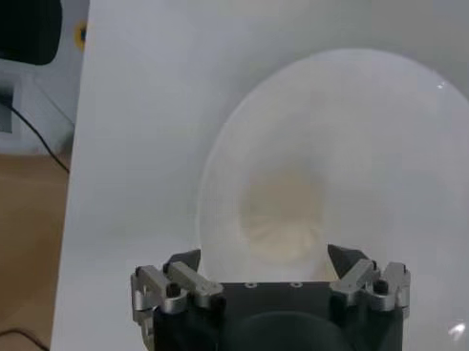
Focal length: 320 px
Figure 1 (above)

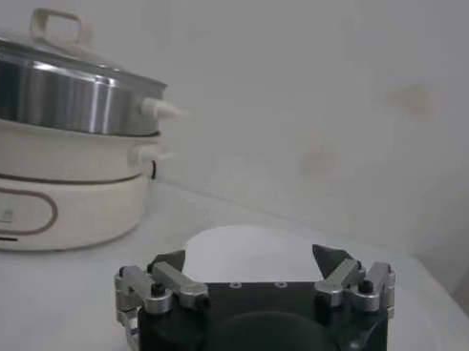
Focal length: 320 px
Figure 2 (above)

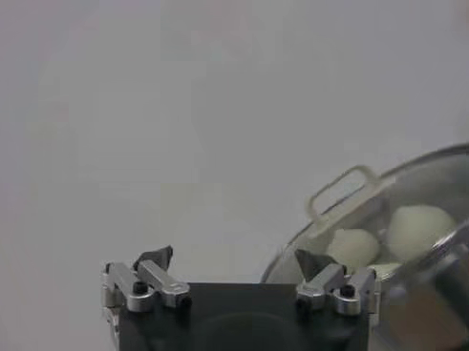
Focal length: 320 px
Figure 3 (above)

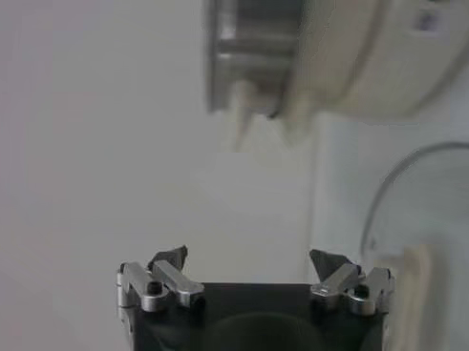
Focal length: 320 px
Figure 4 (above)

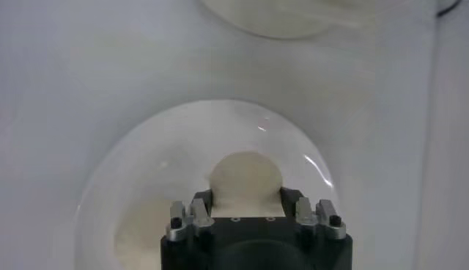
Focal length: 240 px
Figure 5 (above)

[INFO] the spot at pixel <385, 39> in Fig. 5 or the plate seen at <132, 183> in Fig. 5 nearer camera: the plate seen at <132, 183> in Fig. 5
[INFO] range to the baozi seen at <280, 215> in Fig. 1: 0.30 m
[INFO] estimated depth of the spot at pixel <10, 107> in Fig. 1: 0.78 m
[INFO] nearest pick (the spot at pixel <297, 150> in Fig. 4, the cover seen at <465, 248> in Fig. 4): the cover seen at <465, 248> in Fig. 4
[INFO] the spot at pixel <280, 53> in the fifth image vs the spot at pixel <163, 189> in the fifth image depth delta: 0.04 m
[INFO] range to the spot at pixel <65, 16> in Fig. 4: 0.62 m
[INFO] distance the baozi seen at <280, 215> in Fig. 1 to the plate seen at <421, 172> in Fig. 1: 0.16 m
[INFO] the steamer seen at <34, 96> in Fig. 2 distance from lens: 0.31 m
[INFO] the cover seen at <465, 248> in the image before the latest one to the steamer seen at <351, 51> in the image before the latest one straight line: 0.19 m
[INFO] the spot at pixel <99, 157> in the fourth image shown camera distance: 0.66 m
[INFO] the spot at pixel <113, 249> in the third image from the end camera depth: 0.71 m
